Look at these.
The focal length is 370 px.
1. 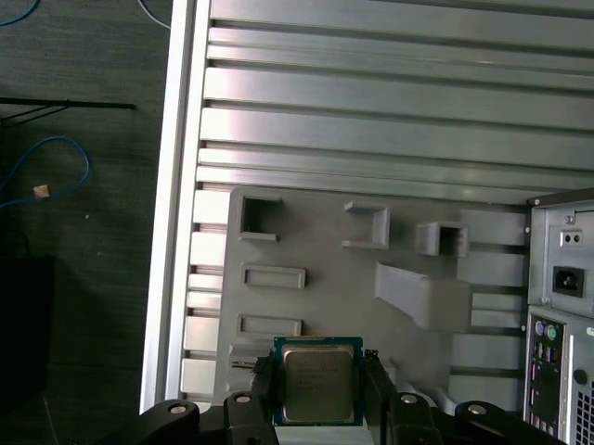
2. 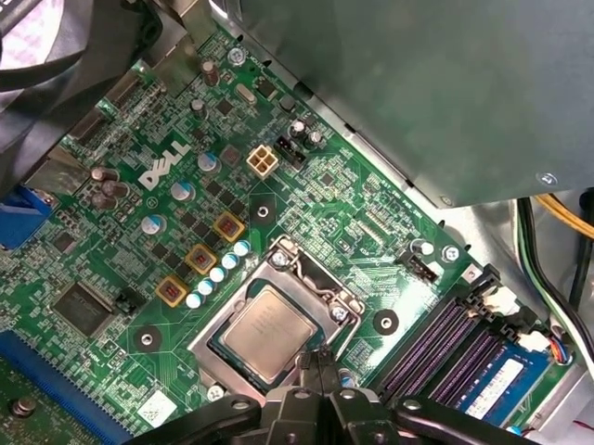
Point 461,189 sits 14.6 cm from the camera.
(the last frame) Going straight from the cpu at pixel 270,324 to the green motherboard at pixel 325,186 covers 6.6 cm.
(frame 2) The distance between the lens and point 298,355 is 15.9 cm.
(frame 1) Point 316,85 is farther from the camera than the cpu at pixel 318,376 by 20.5 cm.
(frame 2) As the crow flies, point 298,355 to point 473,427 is 8.2 cm.
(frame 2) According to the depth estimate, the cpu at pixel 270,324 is 15.9 cm from the camera.
